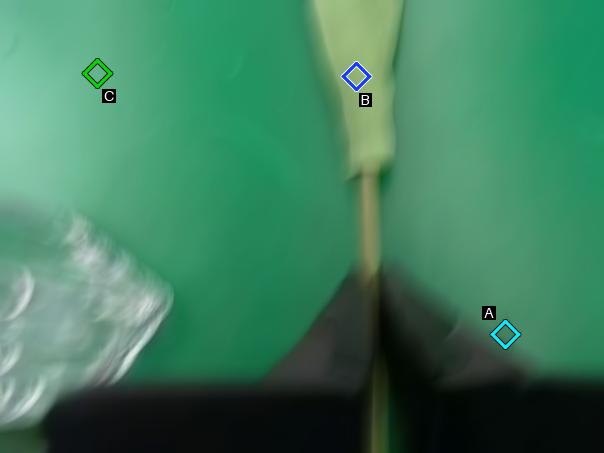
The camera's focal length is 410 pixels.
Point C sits 14.5 centimetres from the camera.
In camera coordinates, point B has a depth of 11.3 centimetres.
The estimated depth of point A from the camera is 9.8 centimetres.
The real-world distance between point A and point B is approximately 7.9 centimetres.
